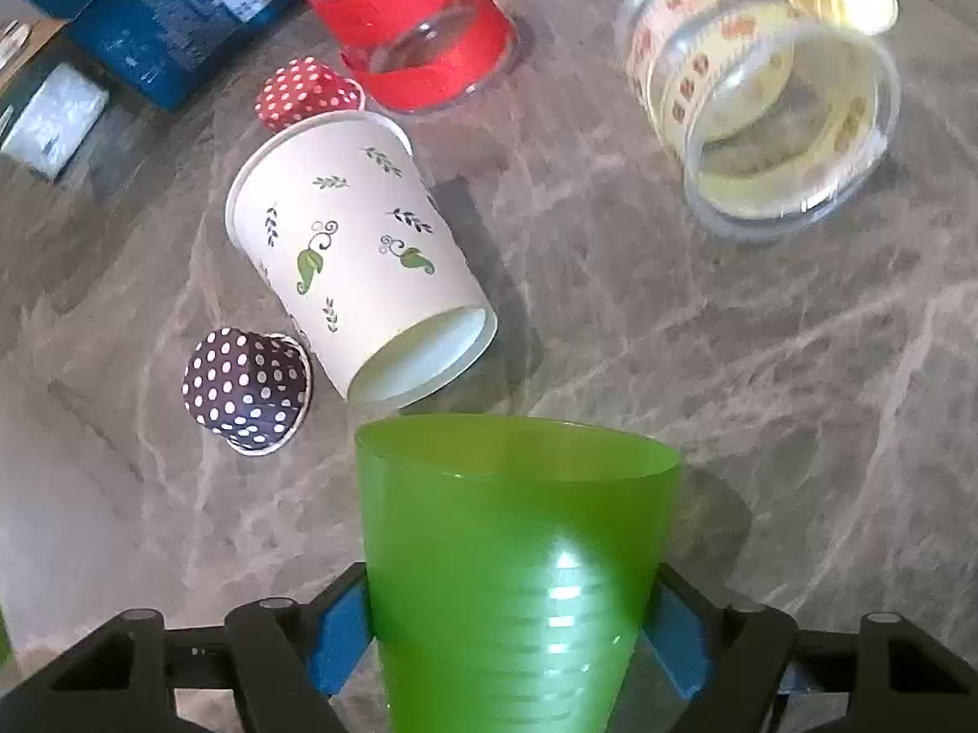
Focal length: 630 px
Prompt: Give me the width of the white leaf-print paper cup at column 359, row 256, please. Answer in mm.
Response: The white leaf-print paper cup at column 359, row 256: about 54 mm.

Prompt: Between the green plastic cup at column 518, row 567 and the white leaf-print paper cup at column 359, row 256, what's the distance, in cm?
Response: About 10.5 cm apart.

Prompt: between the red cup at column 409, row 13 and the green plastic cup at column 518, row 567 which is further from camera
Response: Probably the red cup.

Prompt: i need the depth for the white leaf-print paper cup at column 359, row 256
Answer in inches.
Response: Depth: 6.5 in.

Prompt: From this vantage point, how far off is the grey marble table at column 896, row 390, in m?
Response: It's about 0.160 m away.

